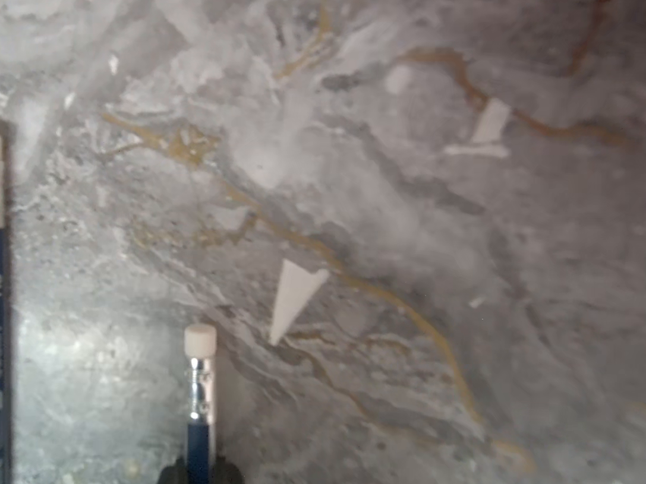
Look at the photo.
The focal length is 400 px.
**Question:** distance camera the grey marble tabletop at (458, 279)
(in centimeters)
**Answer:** 9.7 cm

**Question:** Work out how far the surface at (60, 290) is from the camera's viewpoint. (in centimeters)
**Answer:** 8.1 cm

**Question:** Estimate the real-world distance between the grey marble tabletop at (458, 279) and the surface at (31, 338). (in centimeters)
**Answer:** 9.9 cm

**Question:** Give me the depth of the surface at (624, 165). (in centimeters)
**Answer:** 9.9 cm

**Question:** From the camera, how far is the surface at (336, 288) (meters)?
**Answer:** 0.093 m

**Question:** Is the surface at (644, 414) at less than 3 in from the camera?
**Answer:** no

